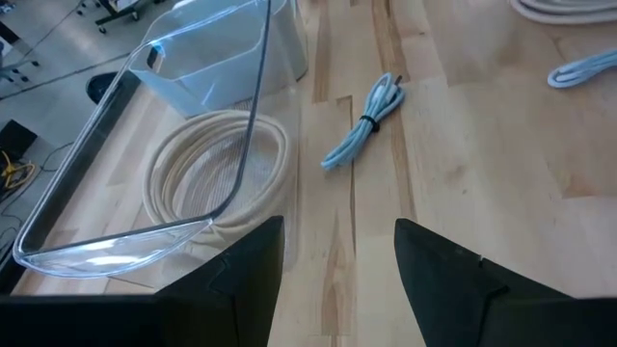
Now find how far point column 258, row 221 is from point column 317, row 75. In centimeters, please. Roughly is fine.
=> 18 cm.
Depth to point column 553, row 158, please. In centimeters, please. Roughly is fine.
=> 20 cm.
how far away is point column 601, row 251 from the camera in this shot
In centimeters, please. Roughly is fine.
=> 17 cm.
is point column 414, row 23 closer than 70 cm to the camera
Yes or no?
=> Yes.
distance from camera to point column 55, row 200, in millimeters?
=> 381 mm.
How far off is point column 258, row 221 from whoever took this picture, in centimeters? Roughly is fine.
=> 26 cm.
